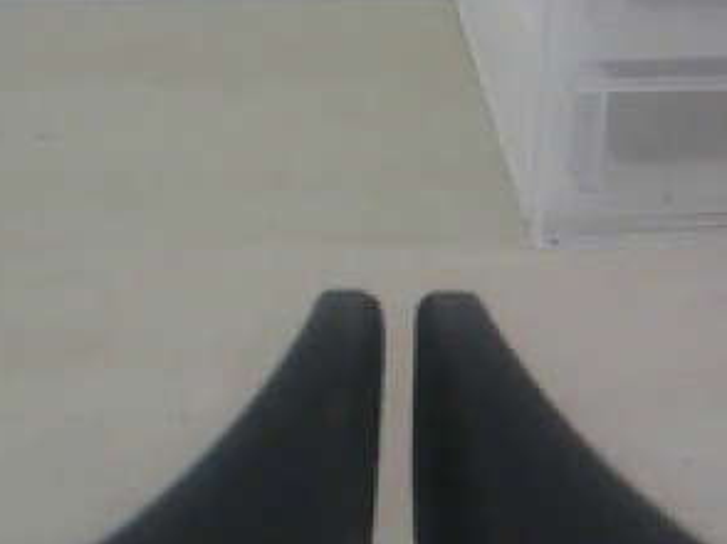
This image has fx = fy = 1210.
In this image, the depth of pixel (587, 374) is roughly 16.6 inches.
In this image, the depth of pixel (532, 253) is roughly 18.9 inches.
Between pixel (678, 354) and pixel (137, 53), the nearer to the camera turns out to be pixel (678, 354).
